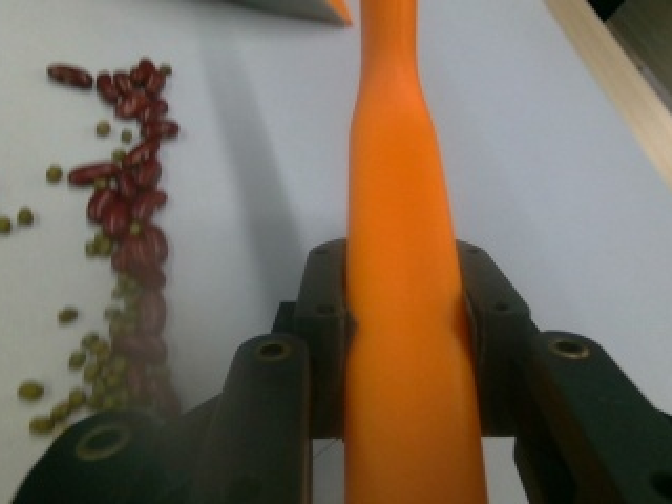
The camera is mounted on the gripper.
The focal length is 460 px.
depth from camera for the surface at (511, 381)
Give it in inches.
3.0in.
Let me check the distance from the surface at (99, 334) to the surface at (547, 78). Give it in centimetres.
28.9cm.
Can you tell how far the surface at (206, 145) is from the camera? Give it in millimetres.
190mm.
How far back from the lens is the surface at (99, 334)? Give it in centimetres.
14.2cm.
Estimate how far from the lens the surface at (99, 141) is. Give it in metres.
0.178m.
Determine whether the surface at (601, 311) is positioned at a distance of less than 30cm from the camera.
Yes.
